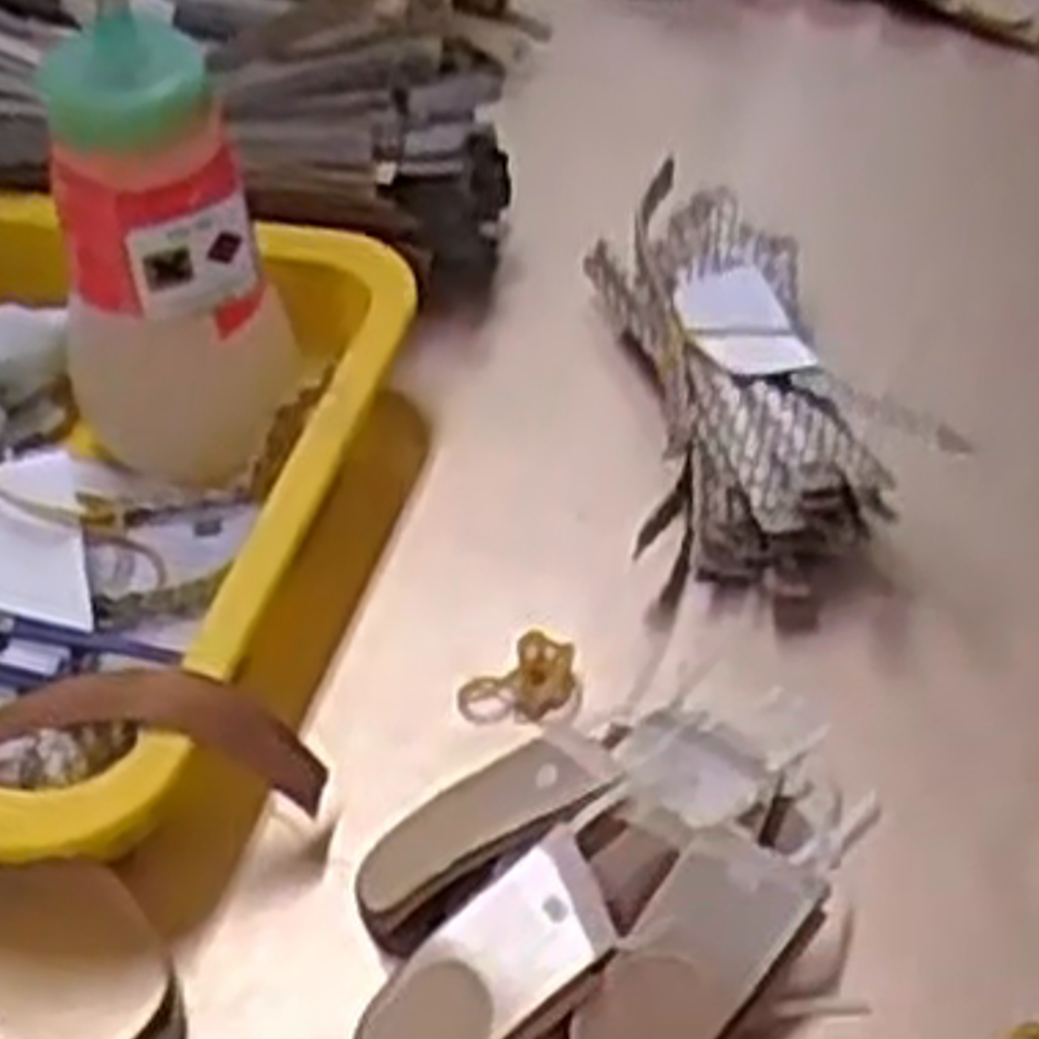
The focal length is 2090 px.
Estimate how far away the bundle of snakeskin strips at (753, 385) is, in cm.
64.8
